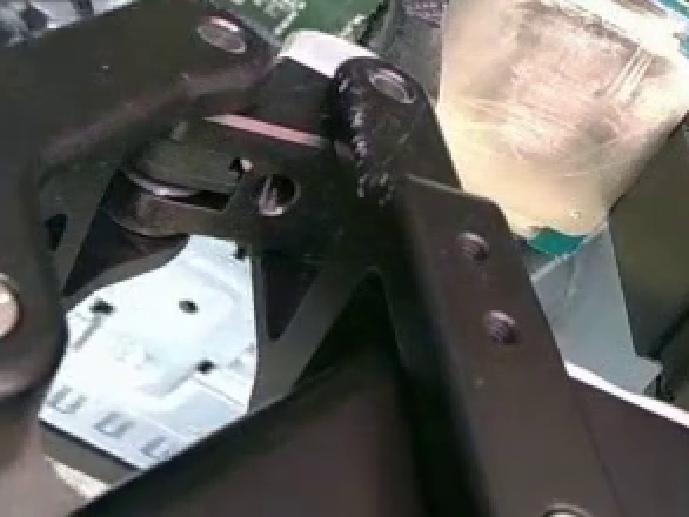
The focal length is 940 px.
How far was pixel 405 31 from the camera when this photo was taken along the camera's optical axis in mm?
131

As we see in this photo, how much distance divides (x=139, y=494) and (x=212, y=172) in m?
0.047

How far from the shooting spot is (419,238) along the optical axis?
85 millimetres

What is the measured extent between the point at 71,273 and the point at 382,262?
3.1 cm

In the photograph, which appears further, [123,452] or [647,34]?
[123,452]

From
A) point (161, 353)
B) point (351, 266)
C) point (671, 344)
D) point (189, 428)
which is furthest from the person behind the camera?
point (189, 428)

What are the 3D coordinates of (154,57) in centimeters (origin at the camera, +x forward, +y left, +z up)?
(9.7, 1.9, 2.0)

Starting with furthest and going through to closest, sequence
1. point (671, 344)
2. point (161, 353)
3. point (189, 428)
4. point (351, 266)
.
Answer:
1. point (189, 428)
2. point (161, 353)
3. point (671, 344)
4. point (351, 266)

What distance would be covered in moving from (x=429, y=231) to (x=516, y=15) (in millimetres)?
60

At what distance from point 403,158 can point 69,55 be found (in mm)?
34

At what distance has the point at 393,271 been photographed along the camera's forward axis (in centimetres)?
8.6

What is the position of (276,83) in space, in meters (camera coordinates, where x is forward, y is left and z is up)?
(0.112, 0.008, 0.021)

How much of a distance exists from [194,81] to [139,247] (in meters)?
0.019

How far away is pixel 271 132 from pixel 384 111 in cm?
1.3

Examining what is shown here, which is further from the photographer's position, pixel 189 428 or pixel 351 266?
pixel 189 428

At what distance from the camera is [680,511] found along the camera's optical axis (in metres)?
0.079

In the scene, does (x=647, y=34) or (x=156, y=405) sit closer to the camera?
(x=647, y=34)

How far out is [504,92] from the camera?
5.55 inches

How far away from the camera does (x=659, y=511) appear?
0.078m

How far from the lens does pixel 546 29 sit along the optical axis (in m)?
0.133

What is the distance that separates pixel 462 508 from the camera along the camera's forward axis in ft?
0.215

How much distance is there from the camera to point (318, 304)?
0.101 m

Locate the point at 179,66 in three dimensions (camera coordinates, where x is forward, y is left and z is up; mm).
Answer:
(97, 17, 20)
